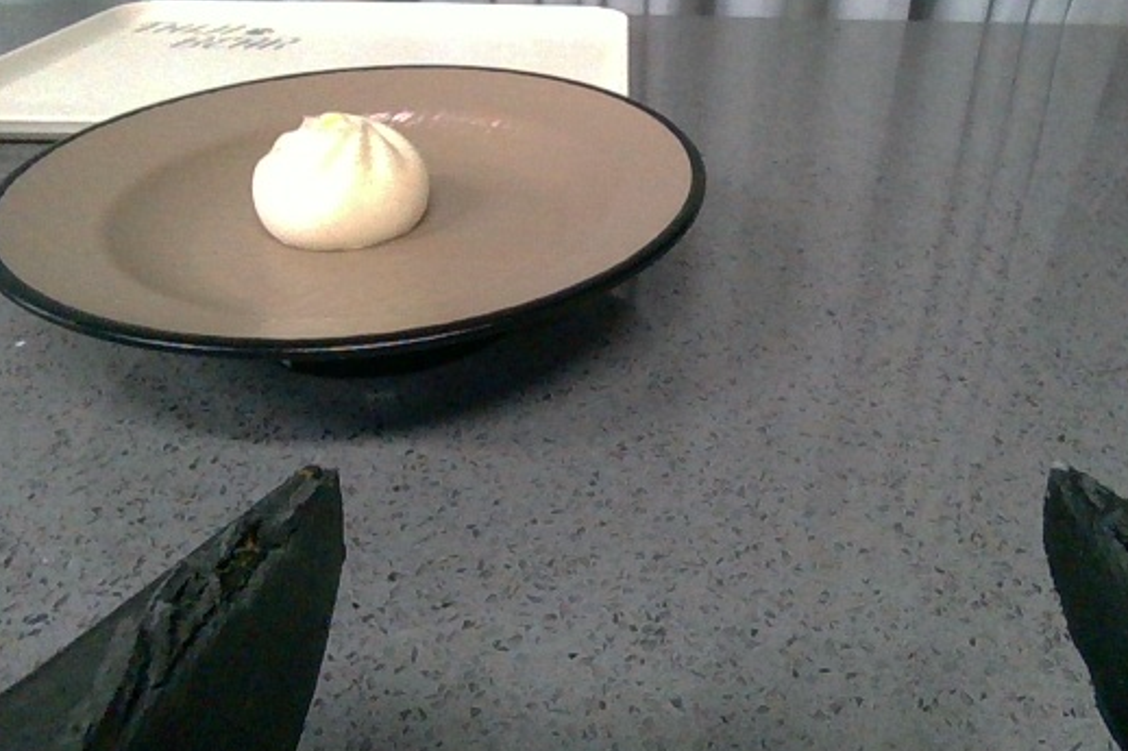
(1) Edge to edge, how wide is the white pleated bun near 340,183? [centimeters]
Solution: 5.7 centimeters
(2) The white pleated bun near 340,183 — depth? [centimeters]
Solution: 27.3 centimeters
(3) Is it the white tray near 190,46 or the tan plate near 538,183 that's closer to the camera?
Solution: the tan plate
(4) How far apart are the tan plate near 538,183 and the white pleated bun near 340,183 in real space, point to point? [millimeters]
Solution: 81 millimeters
